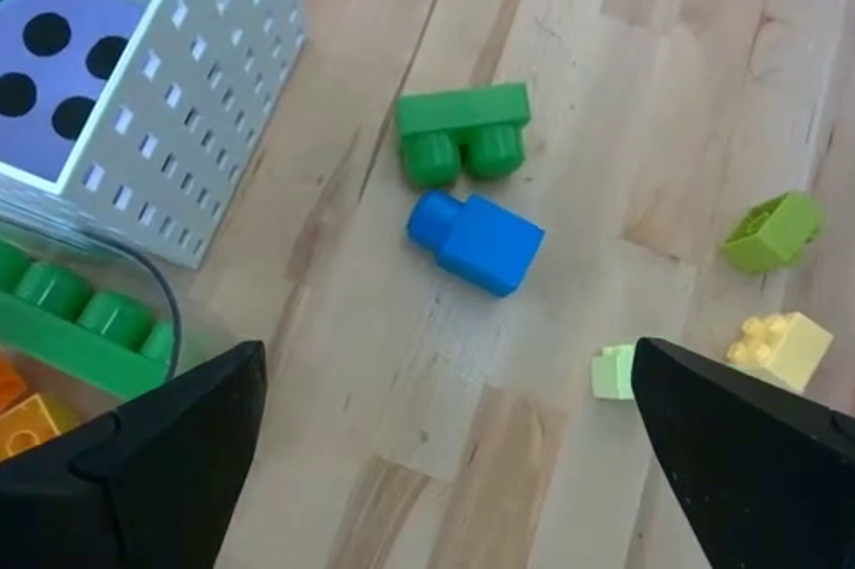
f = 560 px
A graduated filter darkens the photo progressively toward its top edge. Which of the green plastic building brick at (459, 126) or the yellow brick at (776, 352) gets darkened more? the green plastic building brick
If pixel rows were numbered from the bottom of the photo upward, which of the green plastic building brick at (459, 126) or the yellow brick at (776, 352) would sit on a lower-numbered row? the yellow brick
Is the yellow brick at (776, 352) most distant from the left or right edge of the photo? left
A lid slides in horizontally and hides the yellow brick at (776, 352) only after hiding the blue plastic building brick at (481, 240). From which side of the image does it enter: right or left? left
